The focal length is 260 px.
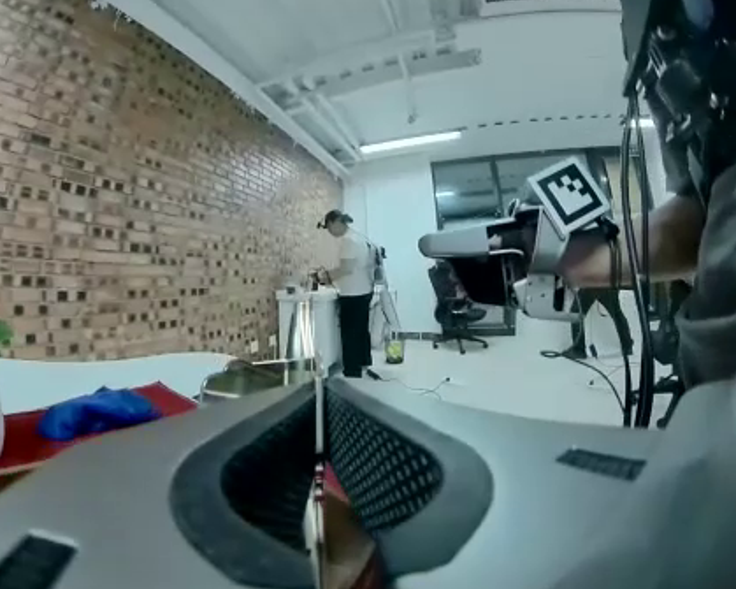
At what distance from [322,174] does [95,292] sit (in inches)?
138.15

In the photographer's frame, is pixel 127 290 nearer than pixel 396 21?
Yes

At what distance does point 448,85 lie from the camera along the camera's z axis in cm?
269.3

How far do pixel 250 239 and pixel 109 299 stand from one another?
1.35 metres

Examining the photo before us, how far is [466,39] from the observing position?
157.5 cm

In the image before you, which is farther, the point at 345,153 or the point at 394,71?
the point at 345,153

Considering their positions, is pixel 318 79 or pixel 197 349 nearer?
pixel 197 349

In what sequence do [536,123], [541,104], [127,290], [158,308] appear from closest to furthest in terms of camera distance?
[127,290], [158,308], [541,104], [536,123]

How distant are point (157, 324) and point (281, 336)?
4.836 ft

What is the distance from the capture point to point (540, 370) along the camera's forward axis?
295.5 centimetres

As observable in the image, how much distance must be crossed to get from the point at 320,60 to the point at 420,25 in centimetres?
103.3

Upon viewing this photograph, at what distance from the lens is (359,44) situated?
1.81 metres

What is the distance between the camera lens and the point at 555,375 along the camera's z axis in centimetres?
275.8

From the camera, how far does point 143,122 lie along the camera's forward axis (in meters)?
1.09

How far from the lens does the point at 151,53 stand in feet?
3.22

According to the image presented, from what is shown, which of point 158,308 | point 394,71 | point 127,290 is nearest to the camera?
point 127,290

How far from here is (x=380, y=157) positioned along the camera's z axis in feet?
15.12

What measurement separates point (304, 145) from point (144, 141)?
2401 mm

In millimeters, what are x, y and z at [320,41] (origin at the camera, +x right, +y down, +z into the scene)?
(-388, -2437, 1840)

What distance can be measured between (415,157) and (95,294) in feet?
16.33

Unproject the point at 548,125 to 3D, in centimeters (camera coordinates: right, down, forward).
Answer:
(314.6, -263.3, 352.8)

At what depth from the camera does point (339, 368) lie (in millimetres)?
3068

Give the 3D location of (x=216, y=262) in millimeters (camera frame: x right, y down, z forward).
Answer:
(-1194, -222, 1892)
